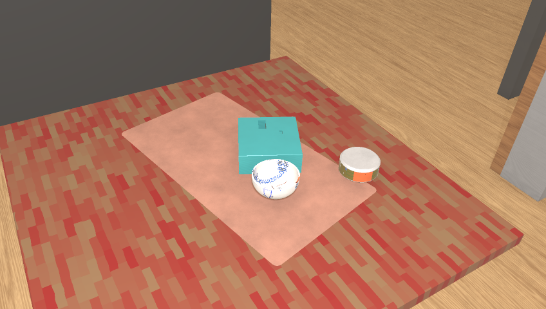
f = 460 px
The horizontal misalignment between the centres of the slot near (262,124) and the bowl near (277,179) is 0.167 meters.
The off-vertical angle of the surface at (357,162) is 90°.
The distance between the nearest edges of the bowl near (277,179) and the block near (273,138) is 0.007 meters.
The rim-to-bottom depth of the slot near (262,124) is 0.018 meters.
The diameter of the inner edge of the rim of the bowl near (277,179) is 0.089 meters.
